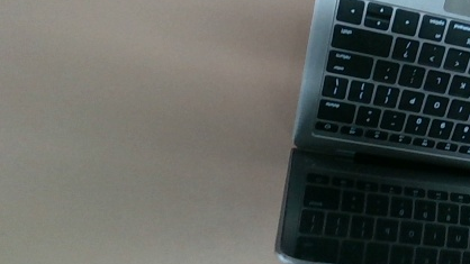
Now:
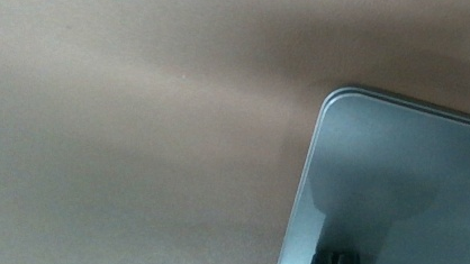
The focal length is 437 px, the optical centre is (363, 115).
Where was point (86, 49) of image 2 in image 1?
out of view
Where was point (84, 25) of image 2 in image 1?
out of view
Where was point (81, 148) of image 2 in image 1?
out of view
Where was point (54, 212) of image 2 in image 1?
out of view
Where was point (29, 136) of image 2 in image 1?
out of view
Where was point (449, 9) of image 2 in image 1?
out of view
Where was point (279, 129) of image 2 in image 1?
out of view
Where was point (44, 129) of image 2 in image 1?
out of view
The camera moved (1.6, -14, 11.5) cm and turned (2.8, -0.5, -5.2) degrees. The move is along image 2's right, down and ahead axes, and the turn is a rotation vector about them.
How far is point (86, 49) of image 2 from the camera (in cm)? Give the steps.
In image 1: out of view, so can't triangulate
Depth ≈ 13.9 cm
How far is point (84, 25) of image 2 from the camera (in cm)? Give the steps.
In image 1: out of view, so can't triangulate
Depth ≈ 13.6 cm
